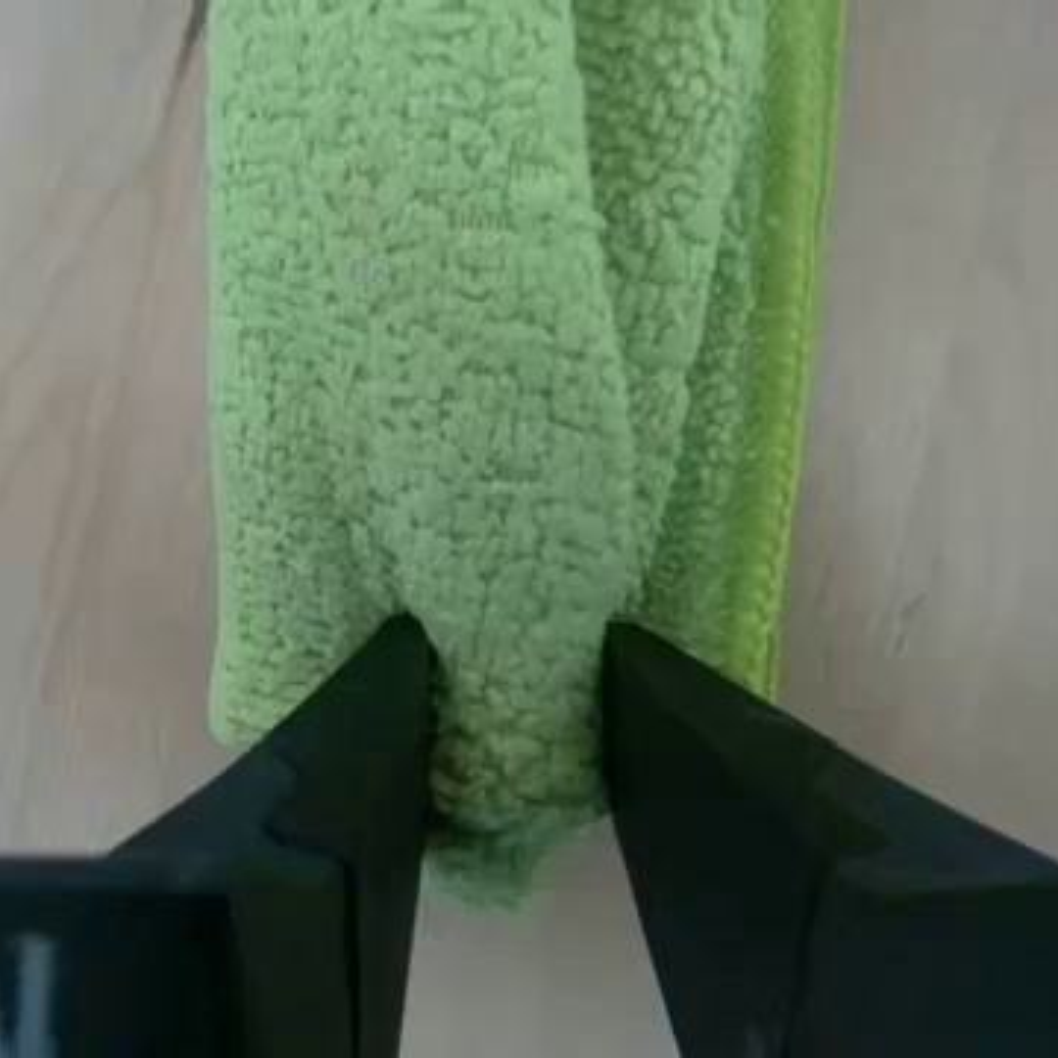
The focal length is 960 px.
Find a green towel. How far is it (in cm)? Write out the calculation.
Pixel: (521, 171)
Edges: (216, 449), (797, 449)
Size in the image = 797 - 216 = 581 px
True size ~ 6.3 cm
Distance = focal length * true size / size in the image = 960 * 6.3 / 581 = 10.4 cm
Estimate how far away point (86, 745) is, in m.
0.113
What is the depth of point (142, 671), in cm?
11.3
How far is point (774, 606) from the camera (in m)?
0.102
